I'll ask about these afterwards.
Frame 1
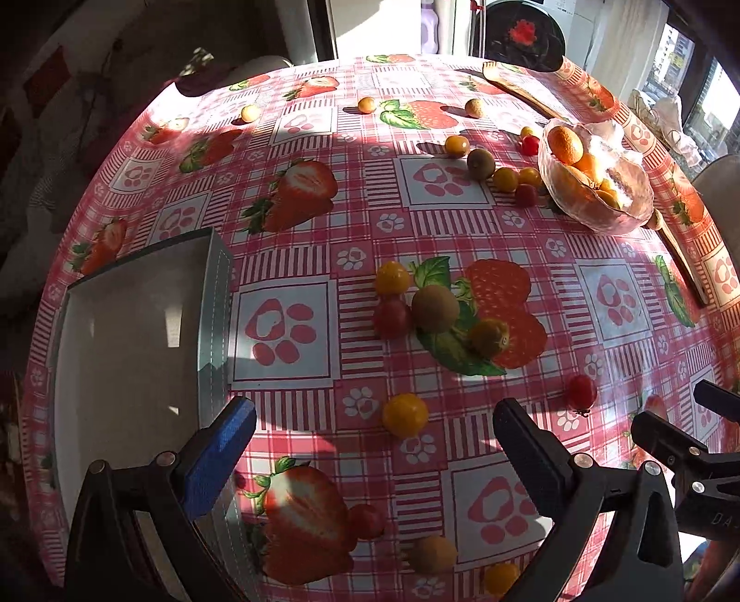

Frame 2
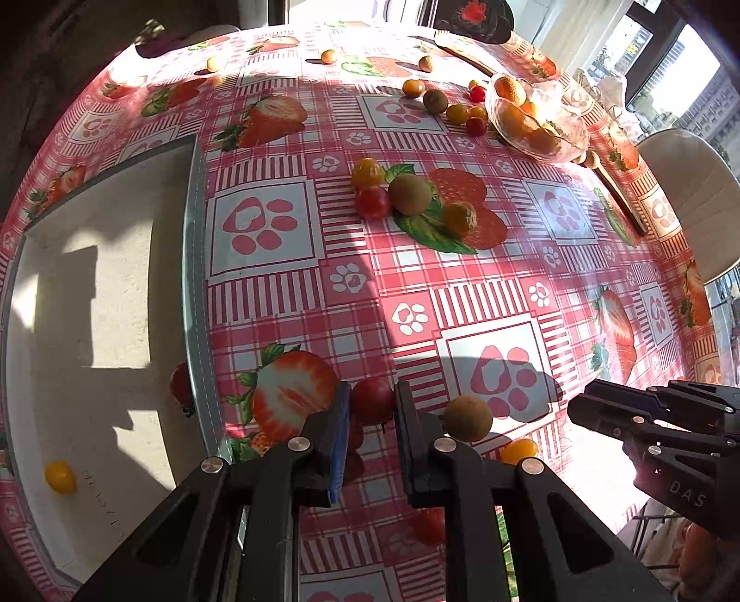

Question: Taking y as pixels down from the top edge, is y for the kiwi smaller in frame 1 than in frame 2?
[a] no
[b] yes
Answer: a

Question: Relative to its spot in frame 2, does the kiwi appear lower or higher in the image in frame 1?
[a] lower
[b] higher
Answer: a

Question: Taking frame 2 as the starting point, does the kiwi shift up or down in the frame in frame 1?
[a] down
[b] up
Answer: a

